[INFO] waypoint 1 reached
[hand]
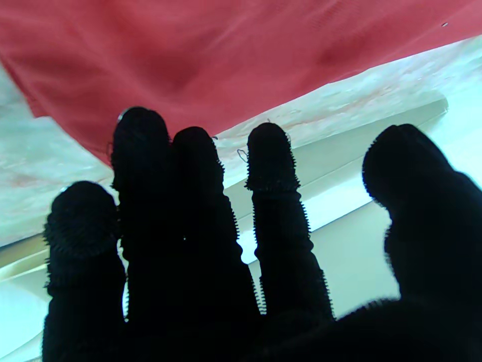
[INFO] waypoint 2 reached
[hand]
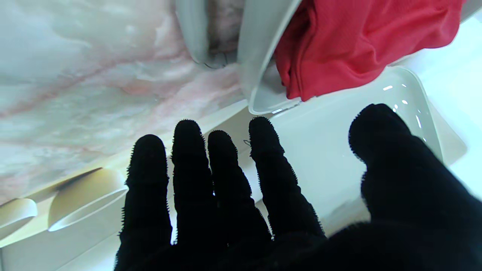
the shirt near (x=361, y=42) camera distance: 17.0 cm.
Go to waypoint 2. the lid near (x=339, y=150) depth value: 35.1 cm.
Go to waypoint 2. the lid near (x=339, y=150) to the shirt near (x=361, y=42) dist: 21.9 cm.
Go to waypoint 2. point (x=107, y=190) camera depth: 33.0 cm.
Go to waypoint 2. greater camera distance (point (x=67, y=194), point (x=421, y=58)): Point (x=421, y=58).
